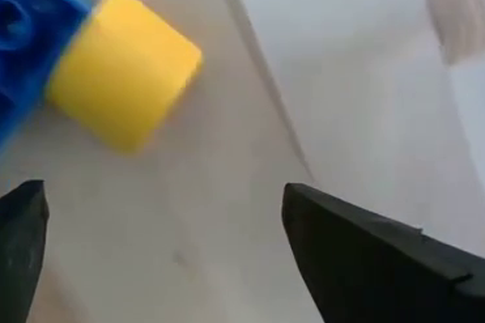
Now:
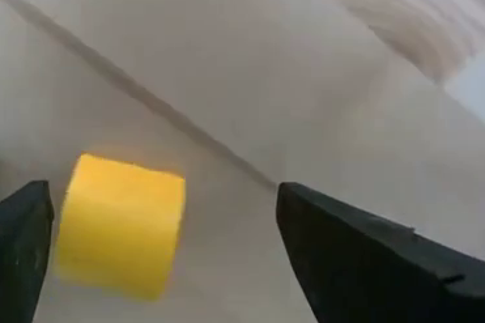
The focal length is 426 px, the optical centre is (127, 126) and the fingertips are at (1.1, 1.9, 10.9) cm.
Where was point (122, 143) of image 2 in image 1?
out of view
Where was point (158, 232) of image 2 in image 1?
[159, 88]
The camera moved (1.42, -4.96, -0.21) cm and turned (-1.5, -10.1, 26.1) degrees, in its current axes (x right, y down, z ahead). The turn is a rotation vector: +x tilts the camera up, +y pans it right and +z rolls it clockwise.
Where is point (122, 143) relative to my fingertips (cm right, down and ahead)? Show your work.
Match in image 1: out of view, so can't triangulate
Estimated depth ≈ 11.7 cm
Right of the camera = (x - centre x) × depth / focal length = (122 - 127) × 11.7 / 426 = -0.1 cm
Down from the camera = (y - centre y) × depth / focal length = (143 - 126) × 11.7 / 426 = 0.5 cm
Offset = (right, down, depth) - fingertips = (-0.1, 0.5, 11.7) - (1.1, 1.9, 10.9) = (-1.2, -1.4, 0.8) cm
Between the fingers? maybe
